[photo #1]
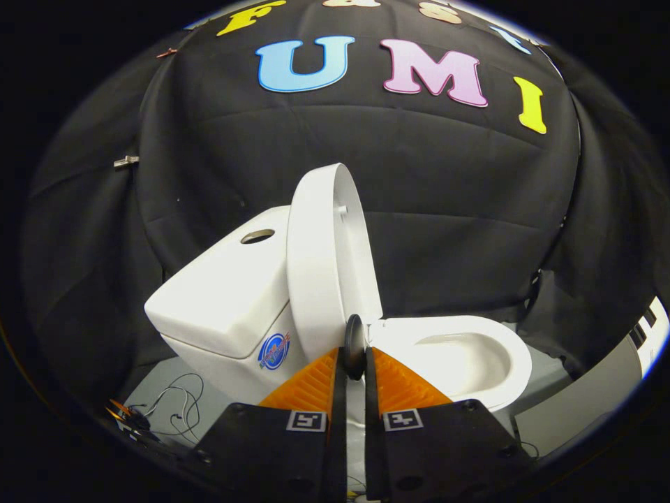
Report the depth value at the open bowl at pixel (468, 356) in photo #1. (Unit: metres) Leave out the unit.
0.465

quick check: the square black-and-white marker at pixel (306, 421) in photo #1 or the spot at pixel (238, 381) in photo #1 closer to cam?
square black-and-white marker at pixel (306, 421) in photo #1

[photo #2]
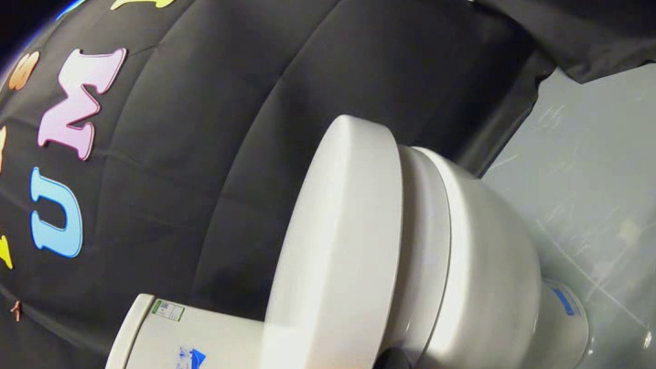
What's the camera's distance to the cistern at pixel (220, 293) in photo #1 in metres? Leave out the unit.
0.201

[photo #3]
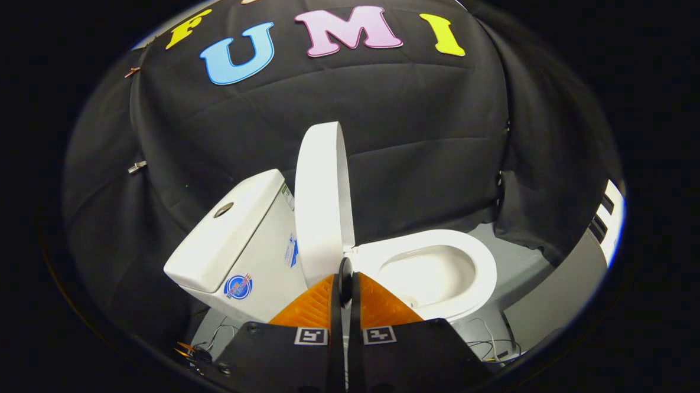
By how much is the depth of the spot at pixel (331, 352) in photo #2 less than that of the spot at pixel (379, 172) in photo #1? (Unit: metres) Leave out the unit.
0.509

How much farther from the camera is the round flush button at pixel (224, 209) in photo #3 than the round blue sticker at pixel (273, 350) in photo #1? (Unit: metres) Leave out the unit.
0.116

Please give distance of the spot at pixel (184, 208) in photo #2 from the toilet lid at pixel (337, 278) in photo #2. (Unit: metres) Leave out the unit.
0.692

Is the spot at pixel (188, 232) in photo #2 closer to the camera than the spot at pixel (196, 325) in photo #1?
No.

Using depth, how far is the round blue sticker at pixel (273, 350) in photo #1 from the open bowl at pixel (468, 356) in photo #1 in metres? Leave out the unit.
0.527

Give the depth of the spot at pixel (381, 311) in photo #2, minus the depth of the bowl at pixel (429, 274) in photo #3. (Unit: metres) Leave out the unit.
-0.369

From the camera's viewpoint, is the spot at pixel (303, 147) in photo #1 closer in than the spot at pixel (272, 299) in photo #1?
No.

